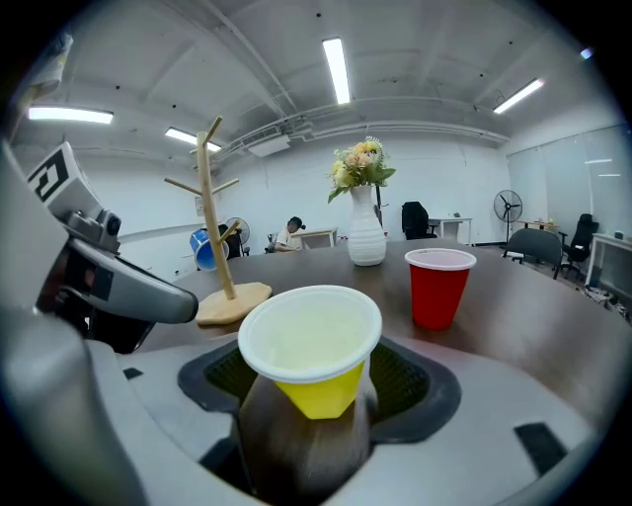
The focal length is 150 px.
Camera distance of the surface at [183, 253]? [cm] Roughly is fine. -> Roughly 291 centimeters.
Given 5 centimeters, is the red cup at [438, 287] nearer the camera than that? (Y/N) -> N.
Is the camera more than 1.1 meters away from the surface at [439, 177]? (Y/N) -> Y.
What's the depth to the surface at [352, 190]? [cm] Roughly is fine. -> Roughly 34 centimeters.
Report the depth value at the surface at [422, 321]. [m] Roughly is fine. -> Roughly 0.14 meters.
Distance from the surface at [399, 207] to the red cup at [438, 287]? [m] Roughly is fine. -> Roughly 3.46 meters.
